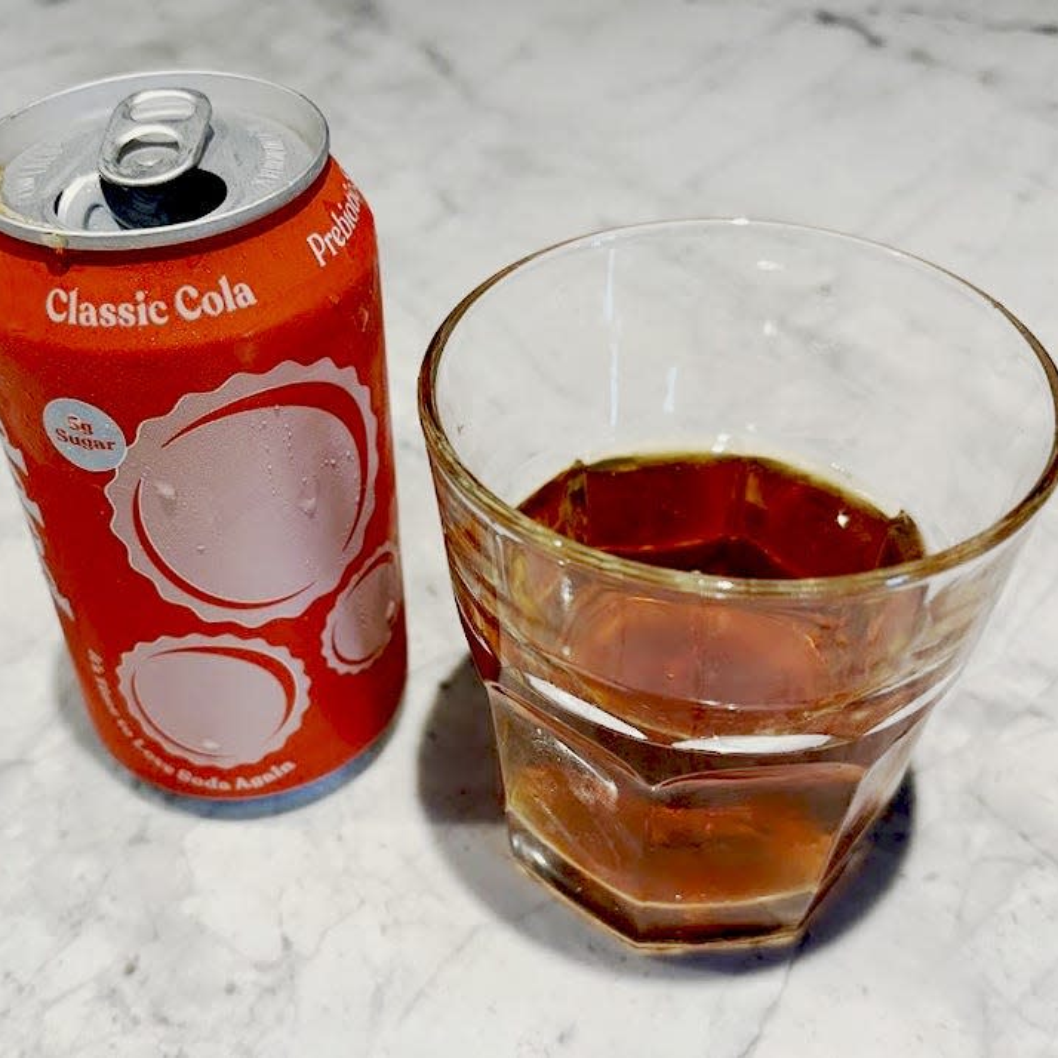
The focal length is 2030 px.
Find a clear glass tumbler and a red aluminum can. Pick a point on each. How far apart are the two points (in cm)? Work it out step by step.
Clear glass tumbler: pixel (722, 670), depth ≈ 31.8 cm
Red aluminum can: pixel (197, 423), depth ≈ 30.6 cm
Offset across the image ≈ 8.9 cm
Depth offset = 31.8 - 30.6 = 1.2 cm
Distance = √(offset across the image² + depth offset²) = √(8.9² + 1.2²) = 9.0 cm
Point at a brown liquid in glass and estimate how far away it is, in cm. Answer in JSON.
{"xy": [698, 691], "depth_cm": 31.0}
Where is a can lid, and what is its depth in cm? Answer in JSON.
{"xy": [147, 160], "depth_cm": 30.9}
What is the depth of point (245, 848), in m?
0.36
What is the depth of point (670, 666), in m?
0.32
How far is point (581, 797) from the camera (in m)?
0.34
